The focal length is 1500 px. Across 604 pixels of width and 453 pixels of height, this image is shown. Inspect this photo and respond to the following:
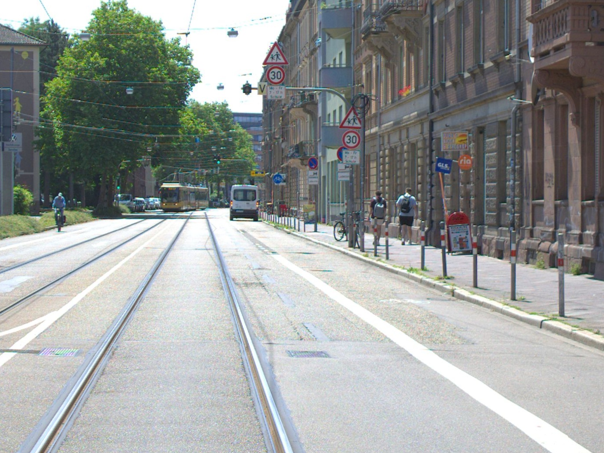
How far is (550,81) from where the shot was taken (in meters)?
28.9

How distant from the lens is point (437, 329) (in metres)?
18.0

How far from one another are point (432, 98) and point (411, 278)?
67.3 ft

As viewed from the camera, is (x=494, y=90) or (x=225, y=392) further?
(x=494, y=90)

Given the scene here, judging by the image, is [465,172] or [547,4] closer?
[547,4]

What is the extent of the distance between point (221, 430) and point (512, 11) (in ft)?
92.3

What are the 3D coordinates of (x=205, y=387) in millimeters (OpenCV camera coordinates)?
(-773, 1281, 12052)

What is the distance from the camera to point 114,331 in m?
17.1

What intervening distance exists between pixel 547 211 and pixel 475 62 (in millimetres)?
10456

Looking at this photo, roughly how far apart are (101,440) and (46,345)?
18.8 ft

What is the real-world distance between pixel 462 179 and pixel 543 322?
24.4m

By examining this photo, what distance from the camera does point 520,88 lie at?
114ft

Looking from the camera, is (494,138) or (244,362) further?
(494,138)

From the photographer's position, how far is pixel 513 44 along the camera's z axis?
36.5 m

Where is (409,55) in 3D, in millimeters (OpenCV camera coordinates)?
(3960, -6255, 55371)

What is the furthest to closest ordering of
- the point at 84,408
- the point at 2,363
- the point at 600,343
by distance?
the point at 600,343 > the point at 2,363 > the point at 84,408

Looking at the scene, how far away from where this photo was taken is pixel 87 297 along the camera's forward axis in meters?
22.3

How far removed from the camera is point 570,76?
2878 centimetres

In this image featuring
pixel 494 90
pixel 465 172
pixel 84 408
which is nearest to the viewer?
pixel 84 408

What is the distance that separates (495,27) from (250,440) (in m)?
31.2

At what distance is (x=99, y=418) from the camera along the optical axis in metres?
10.5

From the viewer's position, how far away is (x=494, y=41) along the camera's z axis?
39.6 meters

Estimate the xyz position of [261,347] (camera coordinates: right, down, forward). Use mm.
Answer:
(-423, 1234, 15493)
